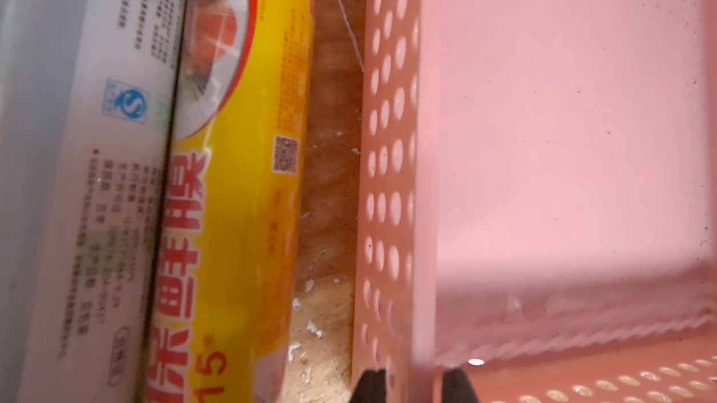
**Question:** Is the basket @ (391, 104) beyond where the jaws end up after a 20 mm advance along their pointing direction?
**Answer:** Yes.

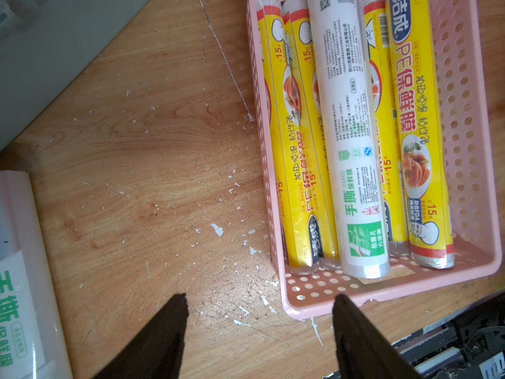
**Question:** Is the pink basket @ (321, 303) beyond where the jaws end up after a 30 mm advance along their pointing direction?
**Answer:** Yes.

